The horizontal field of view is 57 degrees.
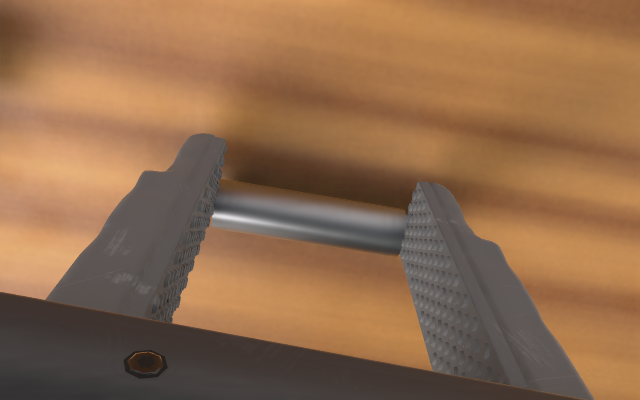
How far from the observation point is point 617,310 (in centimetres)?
21.9

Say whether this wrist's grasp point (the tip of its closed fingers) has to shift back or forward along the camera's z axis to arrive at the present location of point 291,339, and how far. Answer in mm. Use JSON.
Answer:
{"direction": "forward", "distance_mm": 37}

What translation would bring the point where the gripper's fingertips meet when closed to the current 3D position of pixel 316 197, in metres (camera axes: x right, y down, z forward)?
(0.000, 0.001, 0.001)

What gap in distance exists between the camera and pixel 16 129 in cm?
18.9

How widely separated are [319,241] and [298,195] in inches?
0.63

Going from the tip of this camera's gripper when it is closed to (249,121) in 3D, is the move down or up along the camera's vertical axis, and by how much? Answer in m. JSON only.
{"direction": "up", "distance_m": 0.023}

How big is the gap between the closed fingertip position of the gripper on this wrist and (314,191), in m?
0.01

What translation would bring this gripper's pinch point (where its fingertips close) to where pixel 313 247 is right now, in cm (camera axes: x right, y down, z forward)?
(-0.1, 1.9, 2.2)

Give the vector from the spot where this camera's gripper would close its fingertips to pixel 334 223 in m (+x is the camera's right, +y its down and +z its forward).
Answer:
(0.006, 0.009, -0.003)

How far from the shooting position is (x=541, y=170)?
196mm

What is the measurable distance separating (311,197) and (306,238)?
1.3 centimetres

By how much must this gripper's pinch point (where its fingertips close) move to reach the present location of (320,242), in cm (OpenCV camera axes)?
(0.2, 1.5, 0.1)

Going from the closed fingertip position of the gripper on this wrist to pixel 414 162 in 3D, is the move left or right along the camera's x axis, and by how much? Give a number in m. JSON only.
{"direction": "right", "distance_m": 0.033}

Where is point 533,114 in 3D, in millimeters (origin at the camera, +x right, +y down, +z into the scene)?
(69, -27, 189)

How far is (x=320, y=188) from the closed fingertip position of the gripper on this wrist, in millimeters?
13

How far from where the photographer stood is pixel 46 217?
7.94 inches

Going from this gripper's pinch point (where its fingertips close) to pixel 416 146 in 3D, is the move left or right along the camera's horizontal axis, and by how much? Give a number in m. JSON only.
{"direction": "right", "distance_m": 0.033}

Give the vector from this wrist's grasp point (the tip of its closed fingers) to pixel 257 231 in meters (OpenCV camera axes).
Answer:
(-0.018, 0.012, -0.002)

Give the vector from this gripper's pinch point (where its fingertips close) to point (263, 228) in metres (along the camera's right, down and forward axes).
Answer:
(-0.016, 0.011, -0.003)

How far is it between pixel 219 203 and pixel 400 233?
0.187 feet
